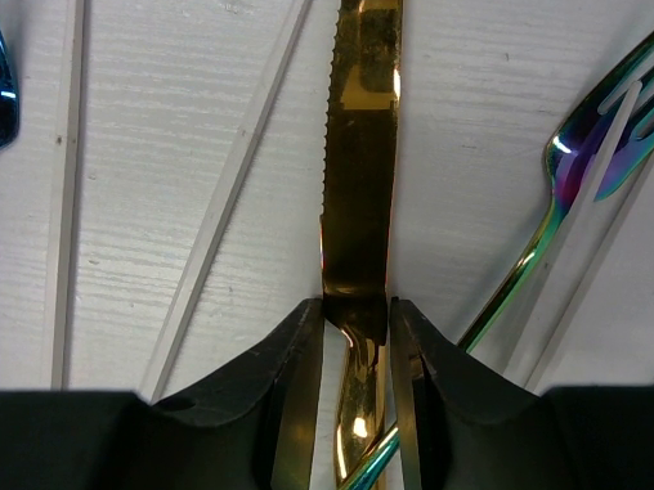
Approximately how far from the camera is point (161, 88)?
130mm

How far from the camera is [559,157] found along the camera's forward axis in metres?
0.13

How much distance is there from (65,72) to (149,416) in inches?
4.67

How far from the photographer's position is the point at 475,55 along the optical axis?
0.12 metres

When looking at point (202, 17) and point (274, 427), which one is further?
point (202, 17)

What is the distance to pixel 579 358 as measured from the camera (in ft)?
0.49

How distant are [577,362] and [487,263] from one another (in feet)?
0.15

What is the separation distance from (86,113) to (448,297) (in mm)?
110

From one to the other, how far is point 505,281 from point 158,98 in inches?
4.17

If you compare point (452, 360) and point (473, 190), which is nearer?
point (452, 360)

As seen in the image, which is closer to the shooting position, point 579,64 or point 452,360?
point 452,360

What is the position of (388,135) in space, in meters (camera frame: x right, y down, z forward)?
(0.016, -0.028, 0.127)

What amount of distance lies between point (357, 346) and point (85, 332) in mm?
84

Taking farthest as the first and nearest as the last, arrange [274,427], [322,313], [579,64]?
[322,313], [579,64], [274,427]

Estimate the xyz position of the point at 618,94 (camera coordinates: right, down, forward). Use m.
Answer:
(0.072, -0.037, 0.120)

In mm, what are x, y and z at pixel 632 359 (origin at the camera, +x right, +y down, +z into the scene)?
(93, 35, 149)

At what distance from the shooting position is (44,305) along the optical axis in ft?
0.51

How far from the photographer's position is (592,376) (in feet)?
0.50

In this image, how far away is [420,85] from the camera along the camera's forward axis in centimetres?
12.5

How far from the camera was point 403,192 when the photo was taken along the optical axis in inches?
5.33

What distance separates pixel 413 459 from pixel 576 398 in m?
0.06

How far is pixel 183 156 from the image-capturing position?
0.14 m

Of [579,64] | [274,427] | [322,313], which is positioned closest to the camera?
[274,427]
